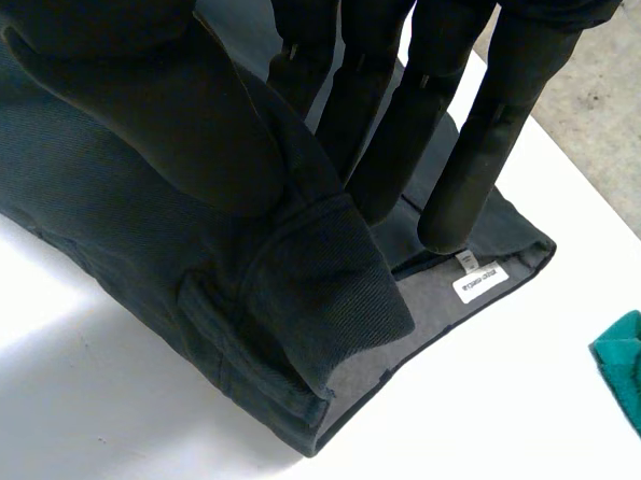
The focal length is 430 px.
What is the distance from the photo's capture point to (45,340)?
15.1 cm

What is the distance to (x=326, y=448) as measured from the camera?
0.188 metres

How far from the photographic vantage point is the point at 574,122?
0.638m

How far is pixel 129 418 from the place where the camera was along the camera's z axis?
0.500ft

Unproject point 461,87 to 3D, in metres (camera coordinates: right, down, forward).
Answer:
(0.181, -0.196, 0.545)

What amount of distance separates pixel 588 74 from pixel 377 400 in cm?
62.0

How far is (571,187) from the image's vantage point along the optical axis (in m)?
0.577

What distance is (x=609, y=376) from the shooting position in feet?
1.119

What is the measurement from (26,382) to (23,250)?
52 millimetres

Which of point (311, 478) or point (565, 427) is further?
point (565, 427)

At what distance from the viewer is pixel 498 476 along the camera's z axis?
235 millimetres

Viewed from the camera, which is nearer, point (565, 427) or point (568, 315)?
point (565, 427)

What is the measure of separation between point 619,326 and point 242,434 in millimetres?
393

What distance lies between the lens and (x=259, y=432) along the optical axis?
0.571 ft

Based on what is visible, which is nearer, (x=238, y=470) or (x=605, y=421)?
(x=238, y=470)

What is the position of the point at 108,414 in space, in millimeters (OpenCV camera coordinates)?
(-76, 63, 149)

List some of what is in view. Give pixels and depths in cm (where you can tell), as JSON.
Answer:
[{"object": "shorts", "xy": [329, 297]}, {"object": "teal cloth", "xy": [636, 383], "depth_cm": 32.9}, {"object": "white label", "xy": [477, 281]}]

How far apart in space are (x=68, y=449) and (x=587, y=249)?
0.521 meters
